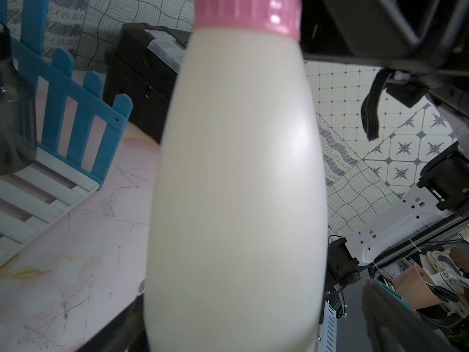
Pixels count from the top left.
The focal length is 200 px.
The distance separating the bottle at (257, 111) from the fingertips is 7.9 centimeters.
